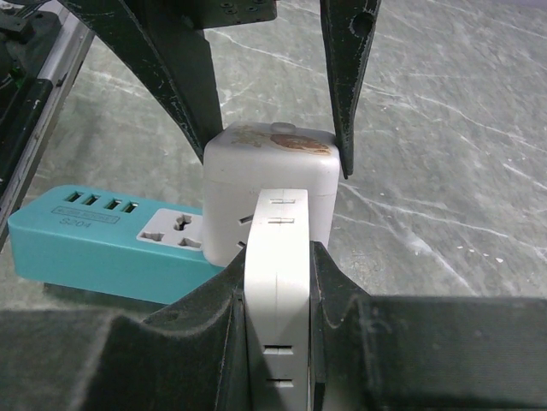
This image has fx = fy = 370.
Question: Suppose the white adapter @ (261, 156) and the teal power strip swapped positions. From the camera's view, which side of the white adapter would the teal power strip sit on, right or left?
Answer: right

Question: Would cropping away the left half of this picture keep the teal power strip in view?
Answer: no

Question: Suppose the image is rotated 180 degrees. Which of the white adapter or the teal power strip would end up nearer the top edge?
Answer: the teal power strip

